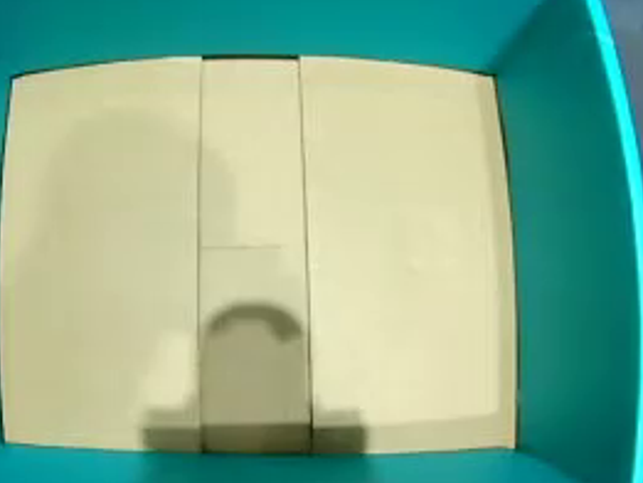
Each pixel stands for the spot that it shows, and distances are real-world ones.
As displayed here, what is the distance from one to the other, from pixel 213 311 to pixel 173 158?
10.3 cm

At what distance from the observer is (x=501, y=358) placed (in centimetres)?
33.2

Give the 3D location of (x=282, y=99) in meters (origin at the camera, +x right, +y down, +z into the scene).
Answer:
(-0.025, -0.096, 0.343)

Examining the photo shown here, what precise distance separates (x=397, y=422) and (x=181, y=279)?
0.541 feet

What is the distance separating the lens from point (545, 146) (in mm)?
300

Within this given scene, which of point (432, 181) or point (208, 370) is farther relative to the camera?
point (432, 181)

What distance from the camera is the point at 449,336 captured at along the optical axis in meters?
0.330

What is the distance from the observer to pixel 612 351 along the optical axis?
0.229m

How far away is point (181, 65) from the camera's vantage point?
1.110 ft

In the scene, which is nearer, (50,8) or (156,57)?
(50,8)

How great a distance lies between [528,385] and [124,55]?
35.0 centimetres

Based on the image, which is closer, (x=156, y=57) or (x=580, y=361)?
(x=580, y=361)

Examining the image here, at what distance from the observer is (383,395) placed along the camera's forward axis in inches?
12.56

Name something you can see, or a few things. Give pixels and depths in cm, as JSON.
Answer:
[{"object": "bare cardboard floor", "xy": [250, 255], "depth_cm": 32.5}]

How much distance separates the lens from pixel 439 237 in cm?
34.0

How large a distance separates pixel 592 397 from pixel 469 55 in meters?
0.236

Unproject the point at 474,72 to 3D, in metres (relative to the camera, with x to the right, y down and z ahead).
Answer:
(0.113, -0.127, 0.362)

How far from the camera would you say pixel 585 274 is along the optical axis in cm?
25.9
